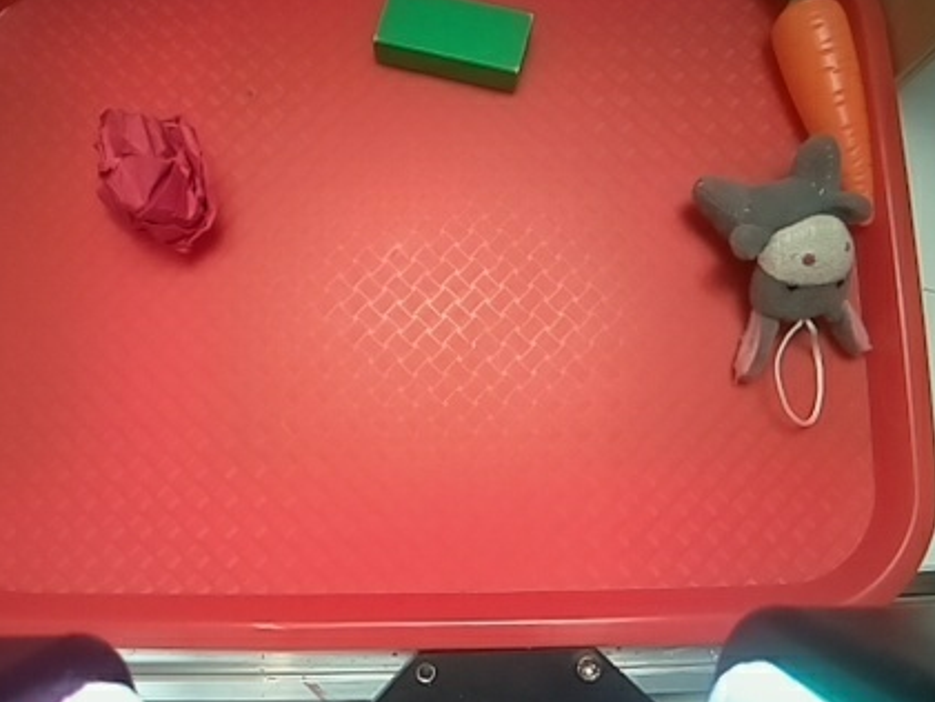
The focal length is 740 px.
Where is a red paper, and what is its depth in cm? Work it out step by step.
Location: (156, 181)
Opposite edges: (155, 116), (155, 243)
Apparent size = 243 - 116 = 127 px
True size ≈ 5.1 cm
Depth = focal length · true size / apparent size = 740 · 5.1 / 127 = 29.7 cm
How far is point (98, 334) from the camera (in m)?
0.310
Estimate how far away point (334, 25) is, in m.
0.322
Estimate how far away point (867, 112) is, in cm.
30.0
